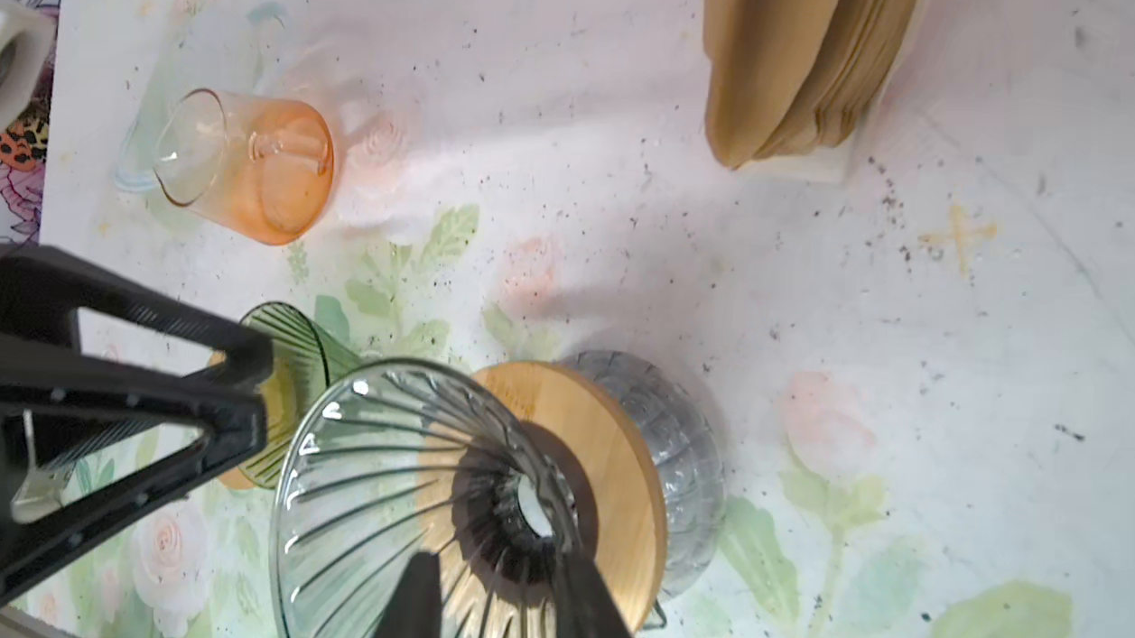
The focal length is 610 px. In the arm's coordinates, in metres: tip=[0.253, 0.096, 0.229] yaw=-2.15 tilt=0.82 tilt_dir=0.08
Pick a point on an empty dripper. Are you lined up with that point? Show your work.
Empty dripper: pixel (387, 488)
Spot straight below the gripper: (757, 417)
Gap right in the picture ≈ -0.091 m
Gap up in the picture ≈ -0.011 m
Picture right, in the arm's axes = (cos(yaw), sin(yaw)) = (cos(-2.15), sin(-2.15)) = (-0.547, -0.837)
Picture up, in the arm's axes = (-sin(yaw), cos(yaw)) = (0.837, -0.547)
Move = gap right × picture right + gap up × picture up = -0.091 × (-0.547, -0.837) + (-0.011) × (0.837, -0.547) = (0.041, 0.082) m
Goal = tip + move = (0.253, 0.096) + (0.041, 0.082) = (0.294, 0.178) m
Length of the move = √(0.041² + 0.082²) = 0.092 m
Lined up (within 0.02 m)? 0.092 ≥ 0.02, so no
